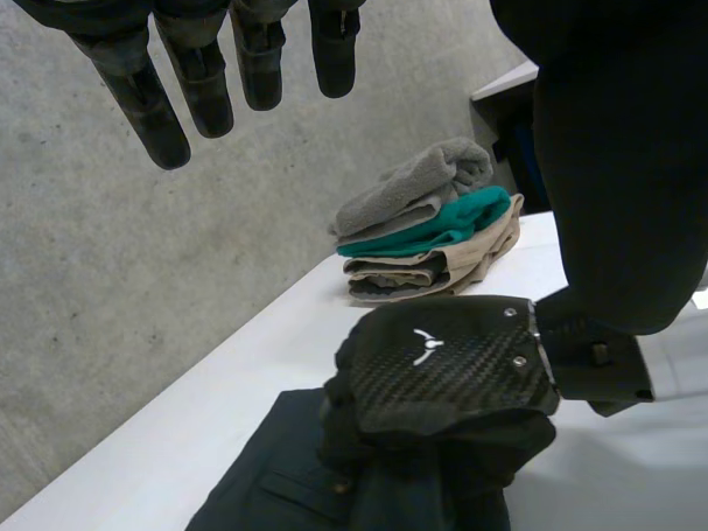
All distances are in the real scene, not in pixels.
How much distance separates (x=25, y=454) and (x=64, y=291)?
0.681 feet

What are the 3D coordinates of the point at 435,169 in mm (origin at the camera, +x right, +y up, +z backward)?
(98, 115, -551)

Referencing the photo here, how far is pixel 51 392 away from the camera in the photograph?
58.8 cm

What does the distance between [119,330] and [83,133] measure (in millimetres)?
290

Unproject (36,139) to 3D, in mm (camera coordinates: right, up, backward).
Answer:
(-426, 169, -604)

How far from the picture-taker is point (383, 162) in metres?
1.217

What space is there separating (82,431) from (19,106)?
440 mm

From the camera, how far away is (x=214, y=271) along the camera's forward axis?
0.794 metres

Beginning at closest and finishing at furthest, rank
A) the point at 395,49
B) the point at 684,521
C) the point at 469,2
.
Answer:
the point at 684,521
the point at 395,49
the point at 469,2

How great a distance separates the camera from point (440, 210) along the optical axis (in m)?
0.577

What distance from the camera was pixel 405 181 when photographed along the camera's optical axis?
0.568 m

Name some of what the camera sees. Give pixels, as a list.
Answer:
- garment (267,494)

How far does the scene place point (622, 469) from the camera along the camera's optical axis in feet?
0.944

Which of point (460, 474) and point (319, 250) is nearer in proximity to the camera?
point (460, 474)

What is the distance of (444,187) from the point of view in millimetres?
581

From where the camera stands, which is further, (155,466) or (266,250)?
(266,250)

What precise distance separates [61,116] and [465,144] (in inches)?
22.01

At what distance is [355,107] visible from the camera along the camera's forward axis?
1147 millimetres
